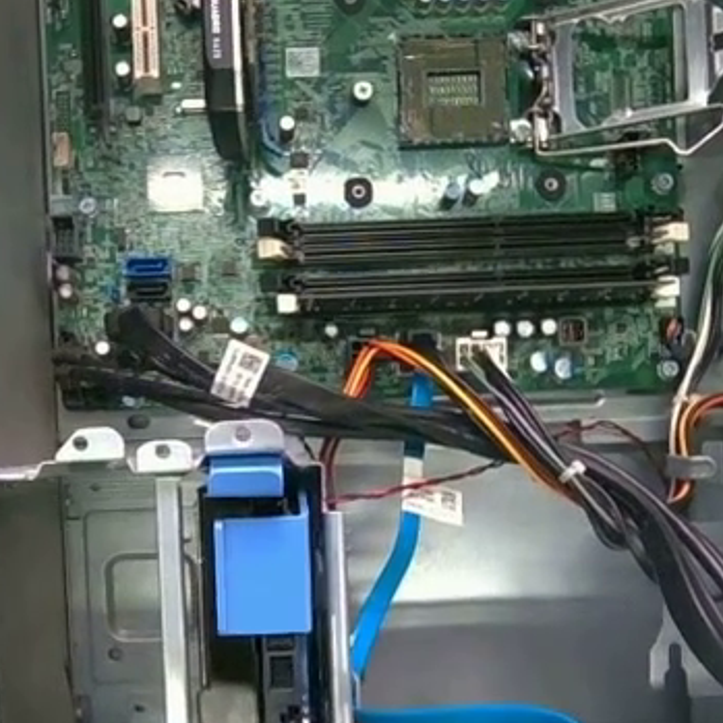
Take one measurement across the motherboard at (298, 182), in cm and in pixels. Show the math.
True size ≈ 24.5 cm
Edges: (50, 182), (680, 182)
Size in pixels = 680 - 50 = 630 px
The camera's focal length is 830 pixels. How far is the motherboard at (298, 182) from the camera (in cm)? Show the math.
Distance from the camera = focal length × true size / size in pixels = 830 × 24.5 / 630 = 32.3 cm
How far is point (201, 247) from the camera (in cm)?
32.1
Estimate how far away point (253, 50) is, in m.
0.25
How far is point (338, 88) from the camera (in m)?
0.32
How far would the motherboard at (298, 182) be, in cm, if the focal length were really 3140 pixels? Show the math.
Distance from the camera = focal length × true size / size in pixels = 3140 × 24.5 / 630 = 122.1 cm
